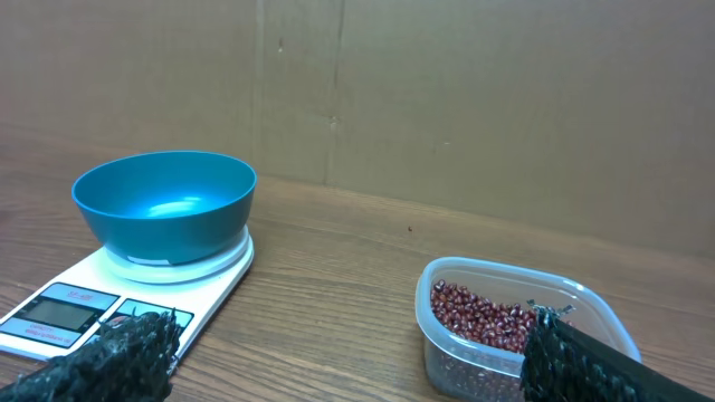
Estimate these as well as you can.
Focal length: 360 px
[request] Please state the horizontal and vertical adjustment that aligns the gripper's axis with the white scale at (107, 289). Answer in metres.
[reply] It's 0.225m to the left and 0.139m down.
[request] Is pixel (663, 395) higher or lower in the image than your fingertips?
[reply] In the image, pixel (663, 395) appears lower than the fingertips.
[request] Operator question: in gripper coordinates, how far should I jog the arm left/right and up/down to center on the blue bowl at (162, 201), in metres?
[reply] Move the gripper 0.229m to the left and 0.108m down.
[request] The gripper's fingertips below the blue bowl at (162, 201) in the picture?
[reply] Yes.
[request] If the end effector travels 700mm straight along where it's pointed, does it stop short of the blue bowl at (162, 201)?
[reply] No
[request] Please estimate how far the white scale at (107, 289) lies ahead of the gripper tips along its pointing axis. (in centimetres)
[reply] Approx. 18.9cm.
